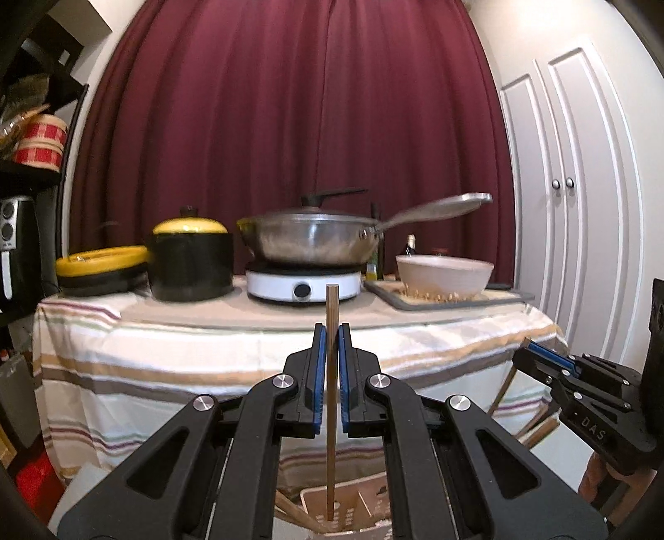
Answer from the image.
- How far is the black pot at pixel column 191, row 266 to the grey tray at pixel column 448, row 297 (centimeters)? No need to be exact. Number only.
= 53
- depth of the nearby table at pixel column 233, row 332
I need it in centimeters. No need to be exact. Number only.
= 39
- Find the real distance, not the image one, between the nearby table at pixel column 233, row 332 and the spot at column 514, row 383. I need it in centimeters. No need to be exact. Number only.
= 57
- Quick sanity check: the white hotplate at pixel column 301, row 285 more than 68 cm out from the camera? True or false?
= False
